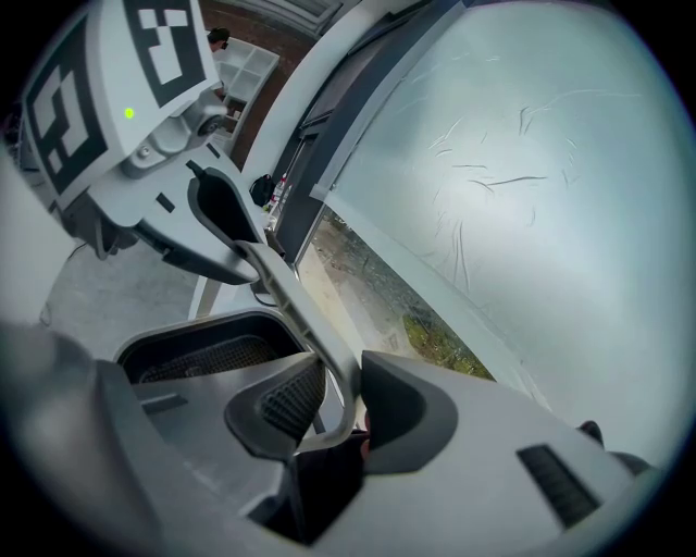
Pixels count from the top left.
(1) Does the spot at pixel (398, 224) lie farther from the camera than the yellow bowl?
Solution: This image doesn't seem to have a yellow bowl in it.
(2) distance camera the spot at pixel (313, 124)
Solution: Maybe 0.755m.
